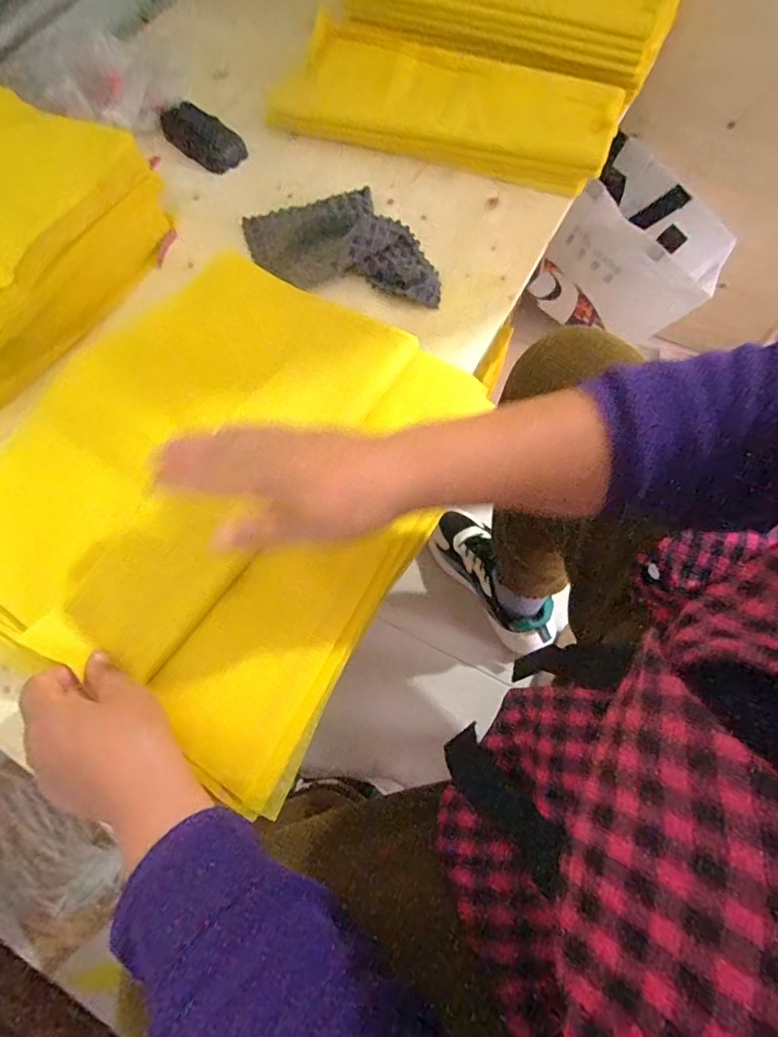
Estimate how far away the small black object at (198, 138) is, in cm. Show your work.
Edges: (162, 109), (236, 168)
Real span ≈ 11.0 cm
Span in pixels = √((236 − 162)² + (168 − 109)²) = 95 px
Focal length ≈ 500 px
Distance from the camera = focal length × real span ÷ span in pixels = 500 × 11.0 ÷ 95 = 57.9 cm
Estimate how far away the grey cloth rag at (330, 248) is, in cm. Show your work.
Edges: (244, 240), (438, 272)
Real span ≈ 19.5 cm
Span in pixels = √((438 − 244)² + (272 − 240)²) = 197 px
Distance from the camera = focal length × real span ÷ span in pixels = 500 × 19.5 ÷ 197 = 49.5 cm
